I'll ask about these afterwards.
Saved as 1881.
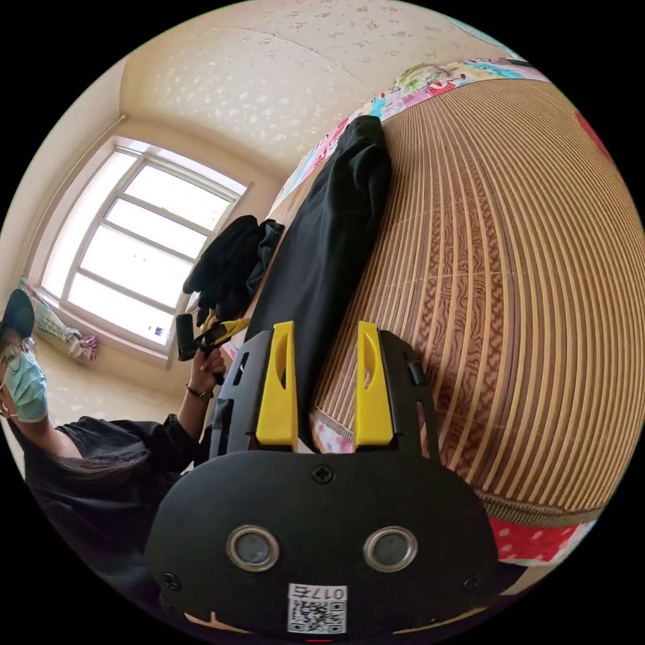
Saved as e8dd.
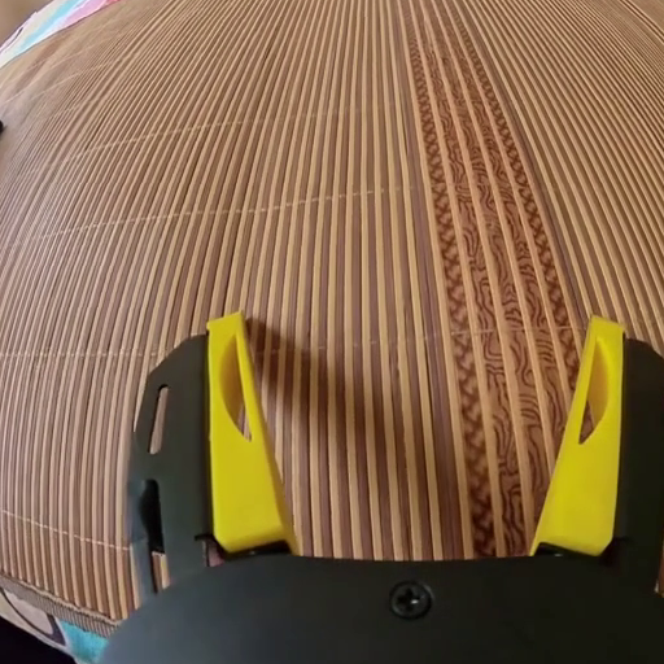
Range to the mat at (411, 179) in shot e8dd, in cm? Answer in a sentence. Relative to the camera, the mat at (411, 179) in shot e8dd sits at a depth of 20.4cm.
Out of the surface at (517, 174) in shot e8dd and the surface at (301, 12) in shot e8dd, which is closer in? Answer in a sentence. Measured from the camera, the closer of the surface at (517, 174) in shot e8dd and the surface at (301, 12) in shot e8dd is the surface at (517, 174) in shot e8dd.
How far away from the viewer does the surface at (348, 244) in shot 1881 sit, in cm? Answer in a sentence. As far as I can tell, the surface at (348, 244) in shot 1881 is 21.8cm from the camera.
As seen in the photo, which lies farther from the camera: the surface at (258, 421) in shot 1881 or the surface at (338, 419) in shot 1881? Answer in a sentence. Between the surface at (338, 419) in shot 1881 and the surface at (258, 421) in shot 1881, the one that lies farther from the camera is the surface at (338, 419) in shot 1881.
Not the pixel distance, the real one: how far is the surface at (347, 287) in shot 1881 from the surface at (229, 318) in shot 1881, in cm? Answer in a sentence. The distance of the surface at (347, 287) in shot 1881 from the surface at (229, 318) in shot 1881 is about 58.0cm.
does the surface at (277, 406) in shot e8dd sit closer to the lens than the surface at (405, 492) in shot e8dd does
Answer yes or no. No
